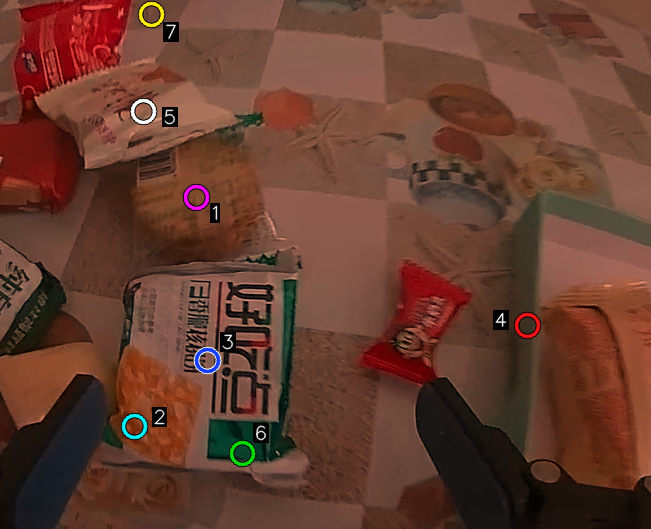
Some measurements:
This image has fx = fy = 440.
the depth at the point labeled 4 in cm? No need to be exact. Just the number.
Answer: 14
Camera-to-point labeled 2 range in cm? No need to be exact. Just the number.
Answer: 11
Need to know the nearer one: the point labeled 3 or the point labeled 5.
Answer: point labeled 3
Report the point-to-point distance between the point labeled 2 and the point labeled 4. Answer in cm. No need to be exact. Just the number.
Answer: 13
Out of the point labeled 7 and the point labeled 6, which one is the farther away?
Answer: point labeled 7
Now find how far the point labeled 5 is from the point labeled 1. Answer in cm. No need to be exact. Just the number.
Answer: 4
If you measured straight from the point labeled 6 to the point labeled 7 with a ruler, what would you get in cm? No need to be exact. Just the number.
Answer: 28
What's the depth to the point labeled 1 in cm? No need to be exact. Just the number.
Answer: 16
